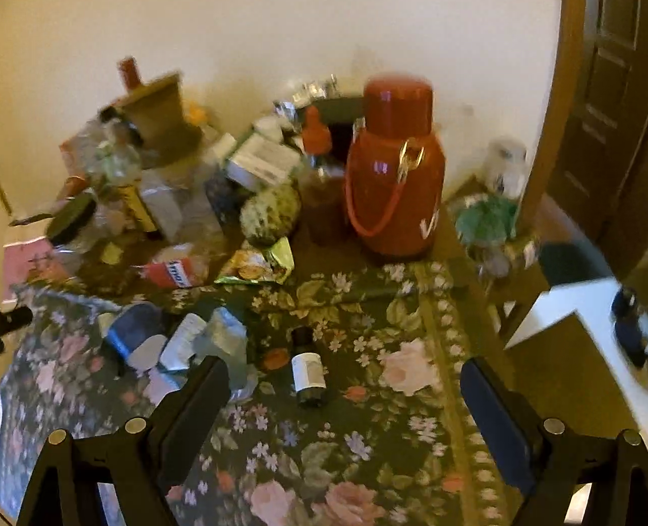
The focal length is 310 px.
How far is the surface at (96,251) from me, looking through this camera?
35.3 cm
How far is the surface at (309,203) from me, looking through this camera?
35.6 cm
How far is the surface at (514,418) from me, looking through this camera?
6.6 cm
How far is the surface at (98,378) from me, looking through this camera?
30.3 cm
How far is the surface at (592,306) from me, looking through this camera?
92.1 cm
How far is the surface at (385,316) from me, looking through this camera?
31.0 cm
